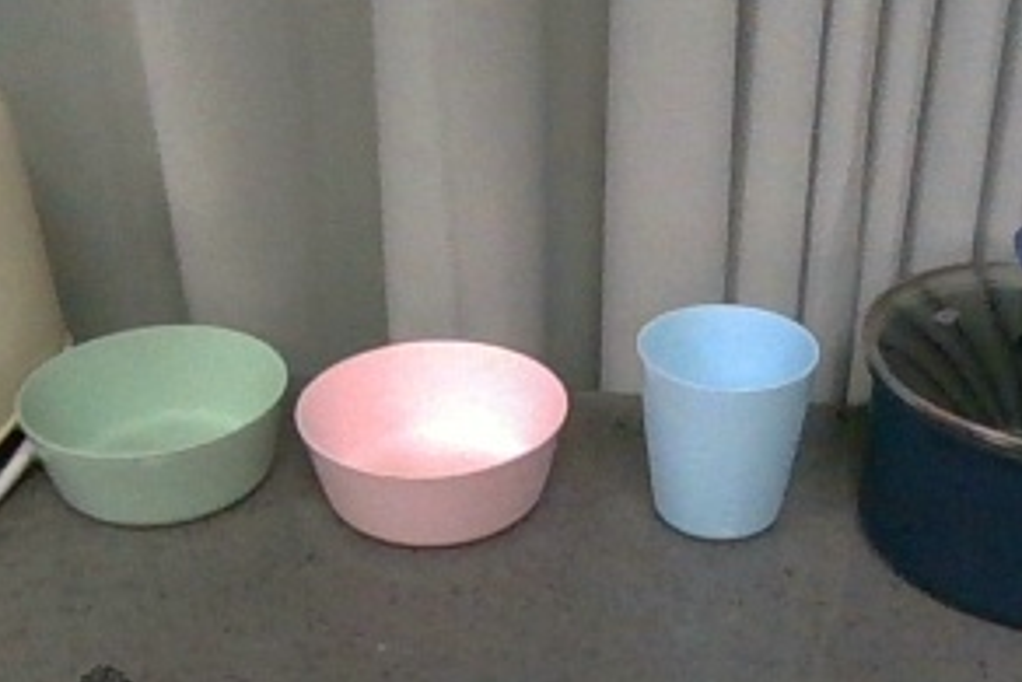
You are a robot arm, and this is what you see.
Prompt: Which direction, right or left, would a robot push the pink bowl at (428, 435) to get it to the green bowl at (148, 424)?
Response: left

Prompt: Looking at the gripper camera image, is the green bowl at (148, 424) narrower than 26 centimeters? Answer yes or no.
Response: yes

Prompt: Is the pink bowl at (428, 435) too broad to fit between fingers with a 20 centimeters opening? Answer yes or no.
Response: no

